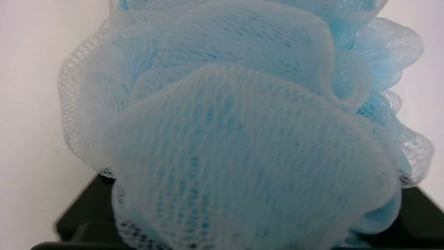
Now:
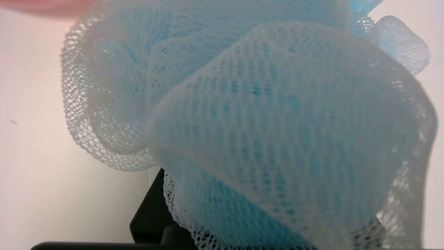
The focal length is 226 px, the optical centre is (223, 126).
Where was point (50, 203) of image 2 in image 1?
out of view
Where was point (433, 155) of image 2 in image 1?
out of view
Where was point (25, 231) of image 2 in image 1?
out of view
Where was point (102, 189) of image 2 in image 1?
[36, 154]
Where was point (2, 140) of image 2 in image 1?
out of view
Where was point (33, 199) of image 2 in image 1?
out of view
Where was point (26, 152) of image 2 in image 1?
out of view
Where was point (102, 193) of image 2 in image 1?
[38, 159]
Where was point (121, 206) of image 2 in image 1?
[66, 172]
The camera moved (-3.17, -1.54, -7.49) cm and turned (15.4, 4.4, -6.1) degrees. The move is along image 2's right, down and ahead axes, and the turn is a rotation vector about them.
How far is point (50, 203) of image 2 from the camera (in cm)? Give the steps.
Match in image 1: out of view, so can't triangulate
Estimated depth ≈ 20.9 cm
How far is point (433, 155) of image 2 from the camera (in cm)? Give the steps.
Match in image 1: out of view, so can't triangulate
Estimated depth ≈ 22.9 cm
